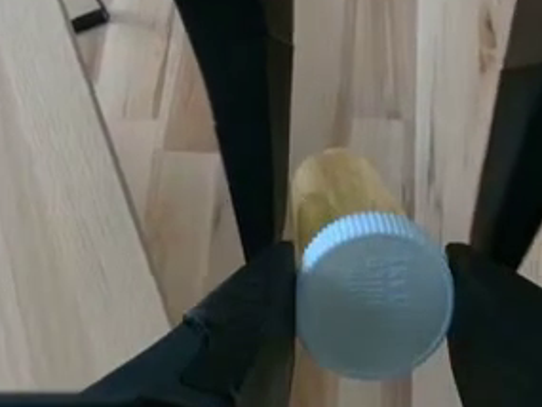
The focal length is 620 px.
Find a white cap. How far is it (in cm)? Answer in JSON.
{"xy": [377, 288], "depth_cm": 9.4}
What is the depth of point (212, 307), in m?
0.077
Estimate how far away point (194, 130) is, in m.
0.417
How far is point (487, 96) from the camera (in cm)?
42.4
